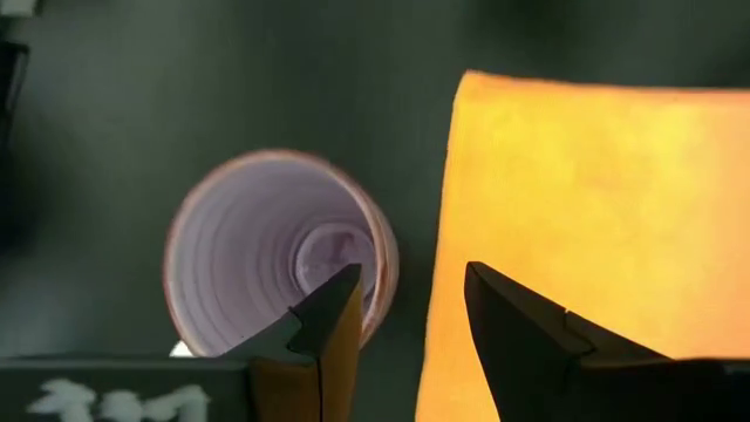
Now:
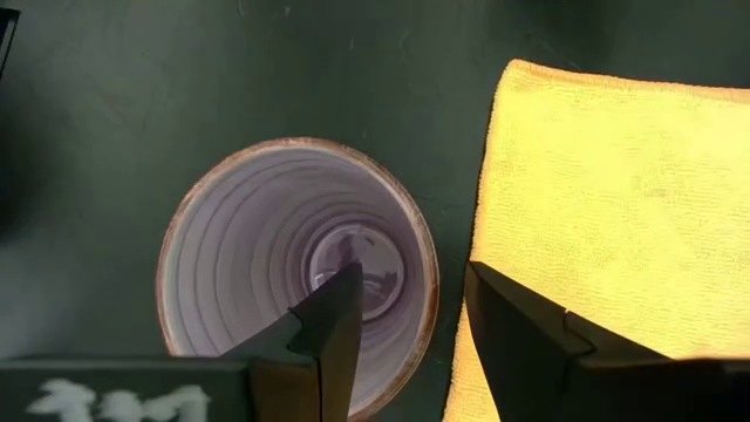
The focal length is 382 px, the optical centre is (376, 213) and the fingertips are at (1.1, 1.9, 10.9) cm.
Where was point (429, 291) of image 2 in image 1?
[390, 280]
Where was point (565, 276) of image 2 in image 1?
[522, 263]
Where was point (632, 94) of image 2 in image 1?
[574, 98]
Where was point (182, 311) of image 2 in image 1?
[189, 309]
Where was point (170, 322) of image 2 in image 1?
[181, 320]
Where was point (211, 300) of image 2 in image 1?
[212, 298]
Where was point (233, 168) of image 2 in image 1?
[220, 178]
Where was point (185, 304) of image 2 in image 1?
[191, 302]
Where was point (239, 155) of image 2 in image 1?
[226, 166]
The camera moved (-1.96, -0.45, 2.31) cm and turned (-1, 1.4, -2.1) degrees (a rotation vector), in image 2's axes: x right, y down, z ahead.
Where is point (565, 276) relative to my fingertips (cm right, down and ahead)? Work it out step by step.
In image 1: (522, 263)
Lens distortion: small
Corrected for the turn = (522, 263) rotated by (1, -1.4, 2.1) degrees = (509, 261)
Disparity in x = 509 − 565 = -56 px
Pixels from centre = 509 − 376 = 133 px
Depth = (focal length × move right − pixels from centre × move ahead) / disparity = (382 × (-1.96) − 133 × 2.31) / (-56) = (-748.72 − 307.23) / (-56) = -1055.95 / (-56) = 18.9 cm
Right of the camera = (x − centre x) × depth / focal length = (565 − 376) × 18.9 / 382 = 9.4 cm
Down from the camera = (y − centre y) × depth / focal length = (276 − 213) × 18.9 / 382 = 3.1 cm
From the fingertips = (right, down, depth) − fingertips = (9.4, 3.1, 18.9) − (1.1, 1.9, 10.9) = (8.3, 1.2, 8.0) cm
Between the fingers? no
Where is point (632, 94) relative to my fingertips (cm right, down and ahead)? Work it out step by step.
In image 1: (574, 98)
Lens distortion: small
Corrected for the turn = (574, 98) rotated by (1, -1.4, 2.1) degrees = (567, 99)
Disparity in x = 567 − 632 = -65 px
Pixels from centre = 567 − 376 = 191 px
Depth = (focal length × move right − pixels from centre × move ahead) / disparity = (382 × (-1.96) − 191 × 2.31) / (-65) = (-748.72 − 441.21) / (-65) = -1189.93 / (-65) = 18.3 cm
Right of the camera ≈ 12.4 cm
Down from the camera ≈ -5.8 cm
From the fingertips = (right, down, depth) − fingertips = (12.4, -5.8, 18.3) − (1.1, 1.9, 10.9) = (11.3, -7.7, 7.4) cm
Between the fingers? no
